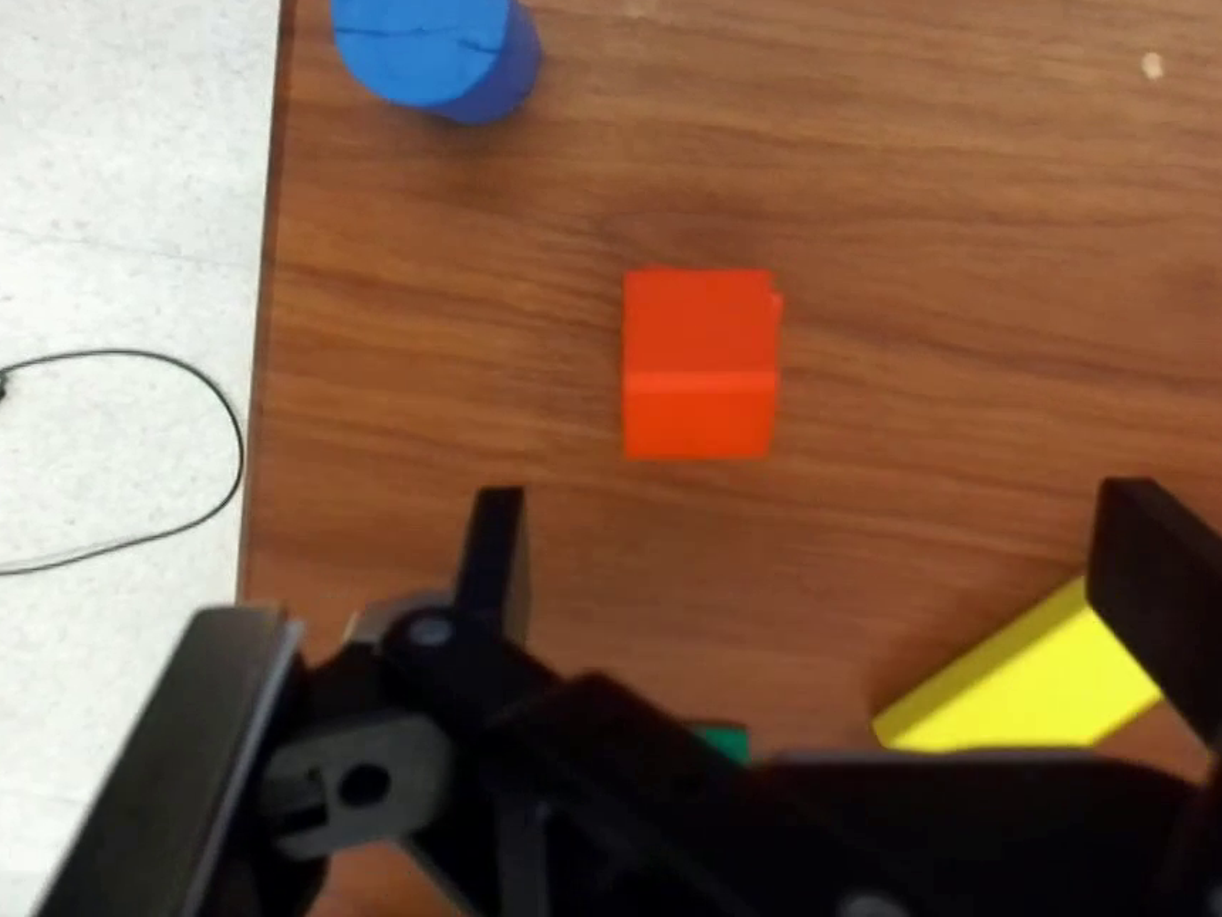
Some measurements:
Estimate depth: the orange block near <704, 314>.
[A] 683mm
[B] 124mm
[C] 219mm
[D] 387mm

C

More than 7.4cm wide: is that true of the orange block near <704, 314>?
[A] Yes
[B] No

B

